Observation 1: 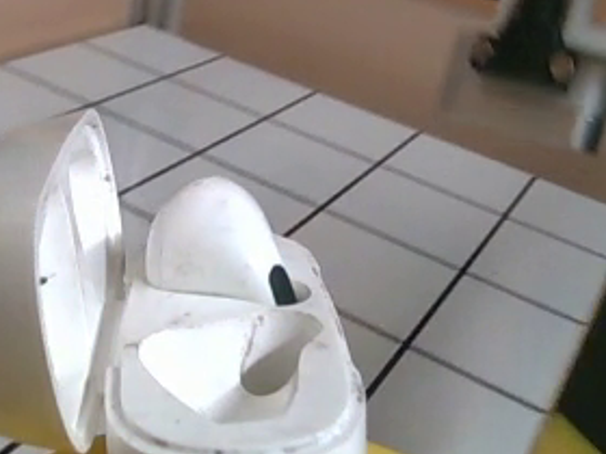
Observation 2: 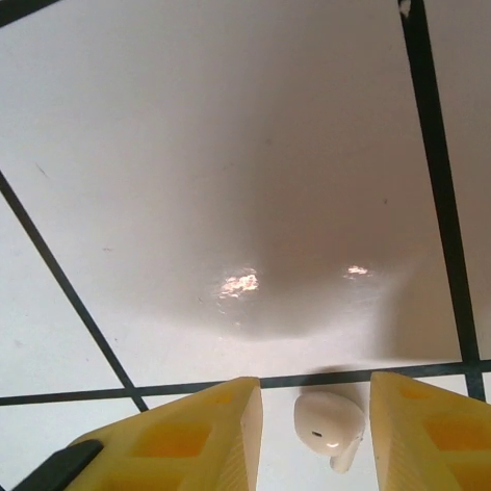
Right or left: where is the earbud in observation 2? right
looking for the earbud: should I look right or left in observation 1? left
